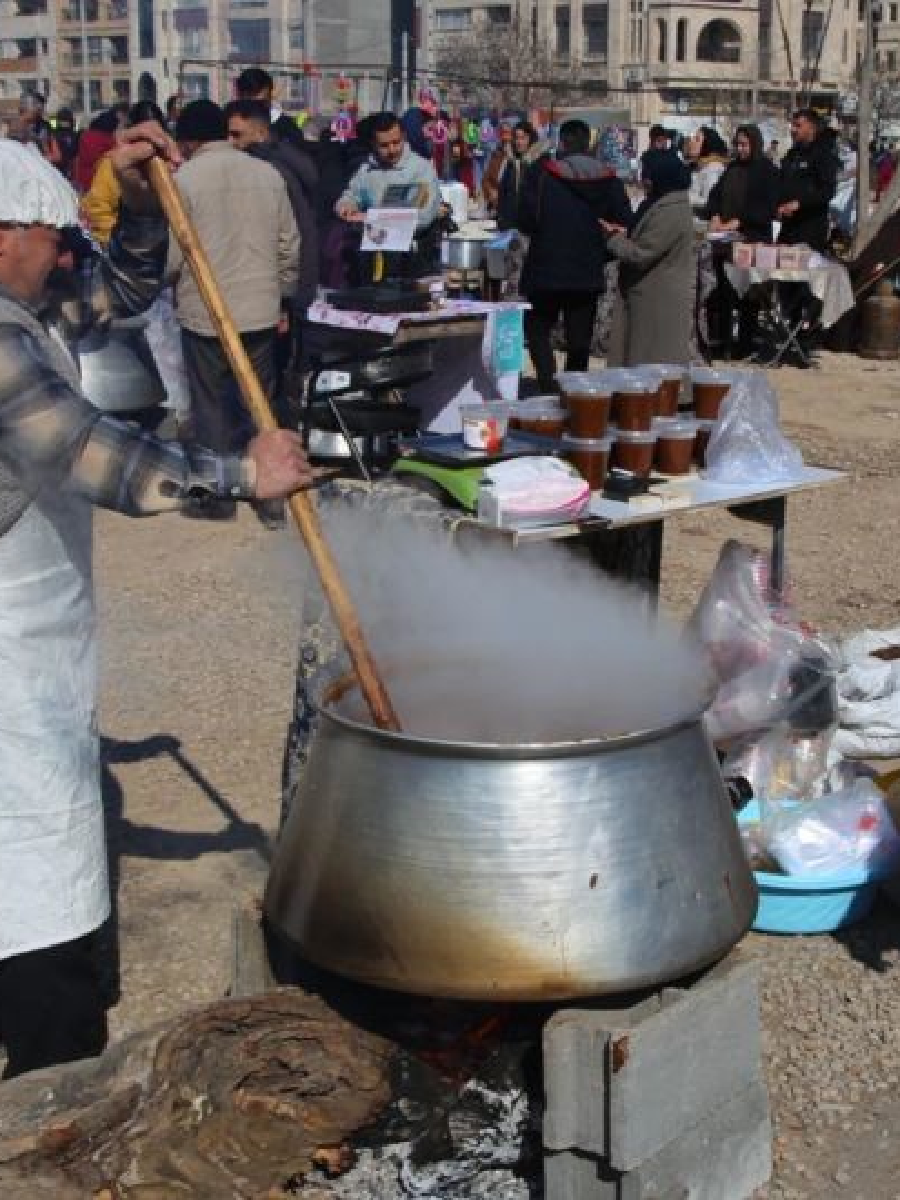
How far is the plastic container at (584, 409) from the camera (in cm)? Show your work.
Edge pixels: (584, 372), (584, 438)
Actual size ≈ 19.6 cm
Size in pixels = 438 − 372 = 66 px
Focal length ≈ 1700 px
Distance from the camera = focal length × actual size ÷ size in pixels = 1700 × 19.6 ÷ 66 = 504.8 cm
